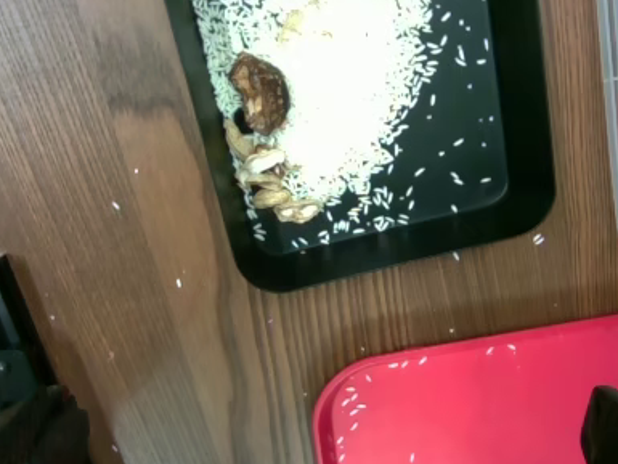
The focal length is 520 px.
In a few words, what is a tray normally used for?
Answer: Holding or carrying items
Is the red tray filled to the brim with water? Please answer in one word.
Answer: No
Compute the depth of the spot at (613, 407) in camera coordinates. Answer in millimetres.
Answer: 83 millimeters.
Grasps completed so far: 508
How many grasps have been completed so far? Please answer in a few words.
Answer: 508 grasps
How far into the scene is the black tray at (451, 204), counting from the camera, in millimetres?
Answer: 335 millimeters.
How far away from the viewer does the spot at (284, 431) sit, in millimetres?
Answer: 371 millimeters.
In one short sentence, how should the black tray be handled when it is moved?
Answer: Keep it level and move it slowly so that its loose contents do not spill.
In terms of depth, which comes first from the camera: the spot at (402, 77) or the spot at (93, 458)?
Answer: The spot at (402, 77).
